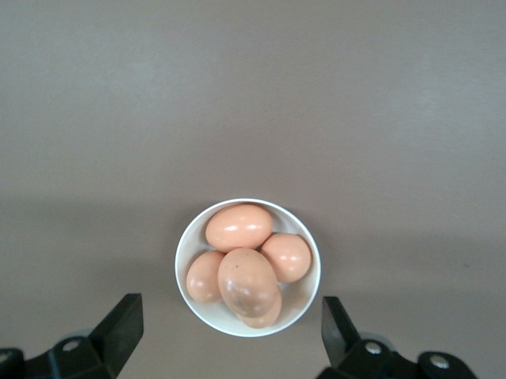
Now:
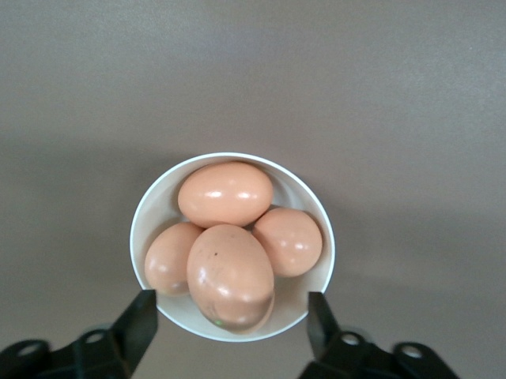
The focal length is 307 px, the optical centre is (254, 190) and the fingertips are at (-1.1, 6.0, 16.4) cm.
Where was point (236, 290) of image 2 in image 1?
[253, 290]
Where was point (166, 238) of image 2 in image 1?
[199, 263]
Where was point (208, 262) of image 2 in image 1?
[232, 273]
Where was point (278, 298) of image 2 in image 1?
[283, 297]
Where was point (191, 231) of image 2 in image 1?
[217, 256]
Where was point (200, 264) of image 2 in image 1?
[227, 275]
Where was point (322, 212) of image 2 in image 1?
[307, 233]
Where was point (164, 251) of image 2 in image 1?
[199, 272]
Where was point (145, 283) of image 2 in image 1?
[188, 296]
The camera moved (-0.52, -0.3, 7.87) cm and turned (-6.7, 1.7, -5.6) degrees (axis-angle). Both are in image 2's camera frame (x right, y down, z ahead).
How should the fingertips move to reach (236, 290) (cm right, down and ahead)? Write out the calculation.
In image 1: (253, 290)
Lens distortion: small
With the camera's turn undone = (253, 290) rotated by (6.7, -1.7, 5.6) degrees = (236, 251)
Shift in y = 251 - 290 = -39 px
Pixels from centre = 251 - 190 = 61 px
Depth = (focal length × move down - pixels from centre × move ahead) / shift = (307 × (-0.3) - 61 × 7.87) / (-39) = (-92.1 - 480.07) / (-39) = -572.17 / (-39) = 14.7 cm
Right of the camera = (x - centre x) × depth / focal length = (236 - 254) × 14.7 / 307 = -0.9 cm
Down from the camera = (y - centre y) × depth / focal length = (290 - 190) × 14.7 / 307 = 4.8 cm
Offset = (right, down, depth) - fingertips = (-0.9, 4.8, 14.7) - (-1.1, 6.0, 16.4) = (0.2, -1.2, -1.7) cm
If I closed now, would that point be between the fingertips? maybe
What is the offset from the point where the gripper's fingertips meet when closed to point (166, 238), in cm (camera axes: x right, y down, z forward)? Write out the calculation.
In image 1: (199, 263)
Lens distortion: small
With the camera's turn undone = (199, 263) rotated by (6.7, -1.7, 5.6) degrees = (186, 220)
Shift in x = 186 - 166 = 20 px
Pixels from centre = 186 - 254 = -68 px
Depth = (focal length × move right - pixels from centre × move ahead) / shift = (307 × (-0.52) - (-68) × 7.87) / 20 = (-159.64 - (-535.16)) / 20 = 375.52 / 20 = 18.8 cm
Right of the camera = (x - centre x) × depth / focal length = (166 - 254) × 18.8 / 307 = -5.4 cm
Down from the camera = (y - centre y) × depth / focal length = (238 - 190) × 18.8 / 307 = 2.9 cm
Offset = (right, down, depth) - fingertips = (-5.4, 2.9, 18.8) - (-1.1, 6.0, 16.4) = (-4.3, -3.1, 2.4) cm
If I closed now, would that point be between the fingertips? no
